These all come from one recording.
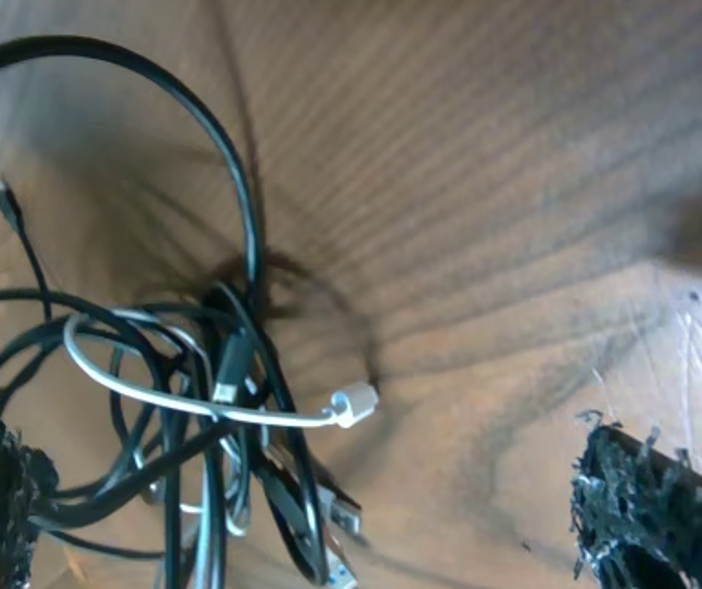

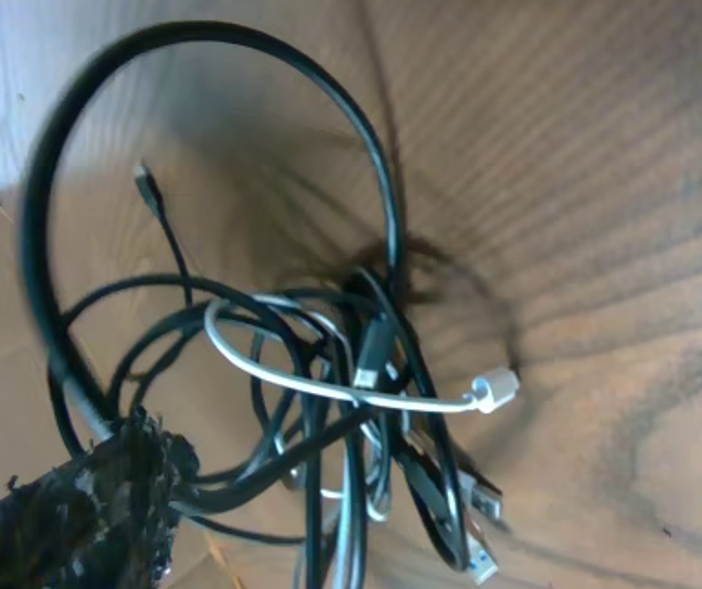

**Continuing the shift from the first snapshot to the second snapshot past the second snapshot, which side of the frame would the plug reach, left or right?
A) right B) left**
A)

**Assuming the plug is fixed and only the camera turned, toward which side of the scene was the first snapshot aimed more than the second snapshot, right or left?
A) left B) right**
B)

